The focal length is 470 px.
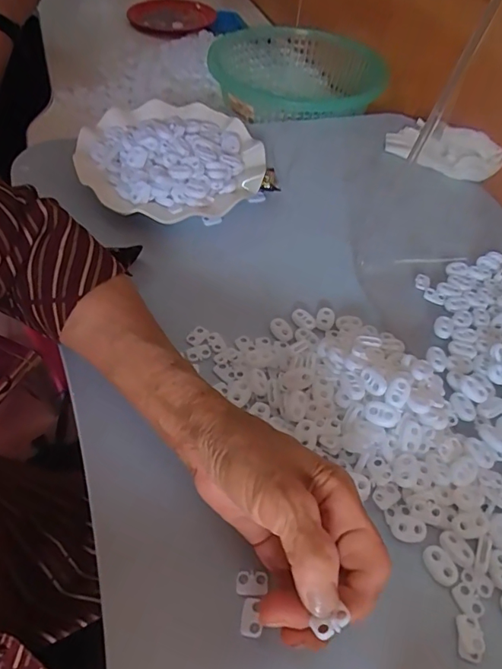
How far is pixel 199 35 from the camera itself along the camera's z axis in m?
0.89

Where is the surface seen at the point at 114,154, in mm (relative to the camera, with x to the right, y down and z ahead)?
(-137, -181, 475)

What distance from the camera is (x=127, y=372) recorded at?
11.66 inches

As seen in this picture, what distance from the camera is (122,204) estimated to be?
435mm

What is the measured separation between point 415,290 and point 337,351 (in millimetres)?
126

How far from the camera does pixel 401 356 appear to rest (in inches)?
14.03

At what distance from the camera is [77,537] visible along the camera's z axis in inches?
16.85

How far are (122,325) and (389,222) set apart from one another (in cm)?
30.7

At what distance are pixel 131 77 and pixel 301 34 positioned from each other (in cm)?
27.7

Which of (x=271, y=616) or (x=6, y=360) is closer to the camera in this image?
(x=271, y=616)

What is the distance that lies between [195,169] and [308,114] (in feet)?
0.71

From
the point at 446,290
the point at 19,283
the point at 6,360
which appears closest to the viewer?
the point at 19,283

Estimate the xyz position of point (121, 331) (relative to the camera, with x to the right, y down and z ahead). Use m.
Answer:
(-0.082, -0.002, 0.301)

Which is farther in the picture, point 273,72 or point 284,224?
point 273,72

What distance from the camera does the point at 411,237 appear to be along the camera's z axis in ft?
1.55

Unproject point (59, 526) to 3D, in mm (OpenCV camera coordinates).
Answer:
(-170, 171, 421)

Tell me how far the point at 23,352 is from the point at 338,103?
744 millimetres

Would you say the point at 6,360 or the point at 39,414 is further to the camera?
the point at 39,414

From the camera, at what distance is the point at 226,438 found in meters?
0.25

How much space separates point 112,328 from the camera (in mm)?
305

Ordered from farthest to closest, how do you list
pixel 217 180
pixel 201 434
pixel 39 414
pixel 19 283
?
pixel 39 414
pixel 217 180
pixel 19 283
pixel 201 434

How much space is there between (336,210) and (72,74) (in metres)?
0.56

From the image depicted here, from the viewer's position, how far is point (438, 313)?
1.314 feet
